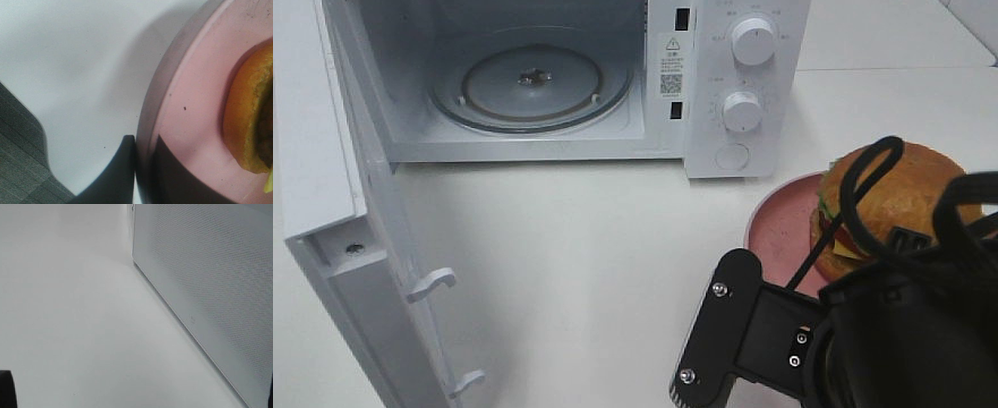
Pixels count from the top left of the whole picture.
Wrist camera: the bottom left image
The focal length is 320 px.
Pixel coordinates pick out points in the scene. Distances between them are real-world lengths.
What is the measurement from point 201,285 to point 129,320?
0.127 m

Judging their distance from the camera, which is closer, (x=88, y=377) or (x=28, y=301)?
(x=88, y=377)

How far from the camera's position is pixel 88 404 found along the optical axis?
37.3 centimetres

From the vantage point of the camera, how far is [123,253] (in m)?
0.563

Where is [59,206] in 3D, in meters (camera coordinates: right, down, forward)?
(-0.157, -0.204, 0.660)

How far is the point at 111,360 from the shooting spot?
0.414 metres

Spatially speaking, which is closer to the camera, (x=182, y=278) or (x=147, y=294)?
(x=182, y=278)

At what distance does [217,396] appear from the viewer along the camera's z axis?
0.383 metres

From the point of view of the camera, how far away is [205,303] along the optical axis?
15.15 inches

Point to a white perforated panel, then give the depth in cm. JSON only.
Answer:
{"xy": [243, 298], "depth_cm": 32.0}

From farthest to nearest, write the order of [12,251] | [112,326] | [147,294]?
[12,251], [147,294], [112,326]

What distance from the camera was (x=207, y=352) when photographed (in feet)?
1.388

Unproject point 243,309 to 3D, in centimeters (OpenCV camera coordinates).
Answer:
(11.1, 0.4, 32.6)

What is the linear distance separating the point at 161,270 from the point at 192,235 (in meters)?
0.106

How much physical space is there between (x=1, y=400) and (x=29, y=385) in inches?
11.79

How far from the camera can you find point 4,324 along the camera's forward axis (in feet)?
1.482

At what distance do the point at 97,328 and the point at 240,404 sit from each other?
0.213m

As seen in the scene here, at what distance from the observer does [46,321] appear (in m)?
0.457
